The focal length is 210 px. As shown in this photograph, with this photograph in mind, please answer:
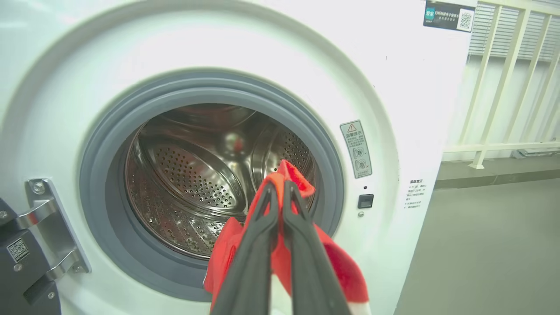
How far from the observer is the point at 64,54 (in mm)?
180

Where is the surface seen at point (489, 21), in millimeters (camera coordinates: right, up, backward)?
(1115, 807, -1068)

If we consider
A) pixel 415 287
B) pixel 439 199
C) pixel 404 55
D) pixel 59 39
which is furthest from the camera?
pixel 439 199

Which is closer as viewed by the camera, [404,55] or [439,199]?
[404,55]

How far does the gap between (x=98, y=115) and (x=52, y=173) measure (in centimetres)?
9.0

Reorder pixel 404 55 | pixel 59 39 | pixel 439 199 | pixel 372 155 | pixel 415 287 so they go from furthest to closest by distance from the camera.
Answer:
1. pixel 439 199
2. pixel 415 287
3. pixel 372 155
4. pixel 404 55
5. pixel 59 39

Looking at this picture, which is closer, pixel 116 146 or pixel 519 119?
pixel 116 146

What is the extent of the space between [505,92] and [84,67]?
1.899 meters

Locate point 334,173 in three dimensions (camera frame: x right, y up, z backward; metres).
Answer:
(0.069, -0.006, -0.282)

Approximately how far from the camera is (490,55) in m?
1.161

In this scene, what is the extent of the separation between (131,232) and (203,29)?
0.287 m

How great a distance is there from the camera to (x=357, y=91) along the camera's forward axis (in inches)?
9.47

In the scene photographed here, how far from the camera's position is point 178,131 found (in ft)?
1.849

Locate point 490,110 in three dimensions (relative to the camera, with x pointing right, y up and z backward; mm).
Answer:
(1300, 375, -1275)

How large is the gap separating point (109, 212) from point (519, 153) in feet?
7.772

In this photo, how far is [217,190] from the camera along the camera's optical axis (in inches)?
25.17

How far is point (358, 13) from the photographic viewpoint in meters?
0.201

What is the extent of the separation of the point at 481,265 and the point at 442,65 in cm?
90.2

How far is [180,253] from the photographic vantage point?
14.65 inches

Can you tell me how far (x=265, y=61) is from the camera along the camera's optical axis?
217mm

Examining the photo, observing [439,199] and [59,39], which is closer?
[59,39]

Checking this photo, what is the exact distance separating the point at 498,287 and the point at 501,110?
1198 millimetres

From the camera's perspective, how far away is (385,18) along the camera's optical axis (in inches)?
8.12
